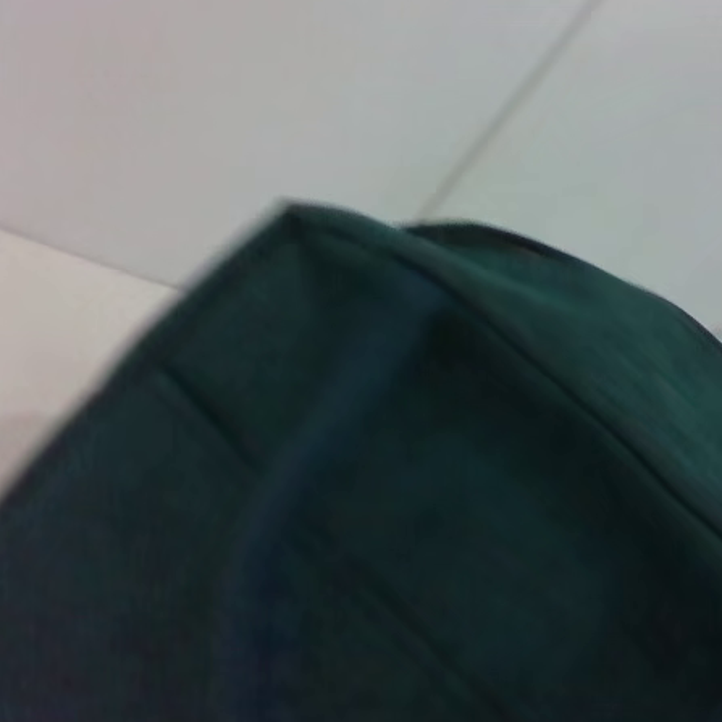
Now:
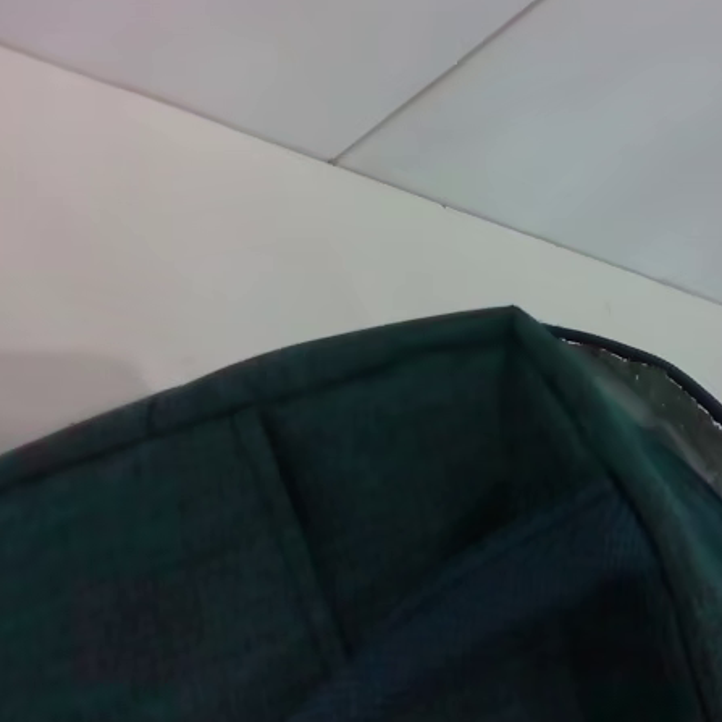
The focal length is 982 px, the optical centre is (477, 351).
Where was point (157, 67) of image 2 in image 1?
[188, 264]
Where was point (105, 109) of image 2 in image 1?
[153, 299]
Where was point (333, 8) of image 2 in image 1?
[315, 196]
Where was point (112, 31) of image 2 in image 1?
[155, 235]
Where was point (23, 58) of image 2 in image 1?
[89, 266]
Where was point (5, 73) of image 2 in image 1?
[80, 273]
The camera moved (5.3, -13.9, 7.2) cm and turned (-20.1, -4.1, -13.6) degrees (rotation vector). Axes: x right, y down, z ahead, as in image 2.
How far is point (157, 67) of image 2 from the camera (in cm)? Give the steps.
Match in image 1: (188, 264)
Lens distortion: small
Without the rotation = (188, 264) rotated by (20.1, 4.1, 13.6) degrees = (310, -169)
Parallax in y = -169 - 67 = -236 px
Pixels from centre = -169 - 351 = -520 px
Depth = (focal length · move down - pixels from centre · move ahead) / parallax = (982 · (-13.9) - (-520) · 7.2) / (-236) = (-13649.8 - (-3744)) / (-236) = -9905.8 / (-236) = 42.0 cm
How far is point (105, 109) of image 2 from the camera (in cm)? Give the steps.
Match in image 1: (153, 299)
Lens distortion: small
Without the rotation = (153, 299) rotated by (20.1, 4.1, 13.6) degrees = (267, -136)
Parallax in y = -136 - 109 = -245 px
Pixels from centre = -136 - 351 = -487 px
Depth = (focal length · move down - pixels from centre · move ahead) / parallax = (982 · (-13.9) - (-487) · 7.2) / (-245) = (-13649.8 - (-3506.4)) / (-245) = -10143.4 / (-245) = 41.4 cm
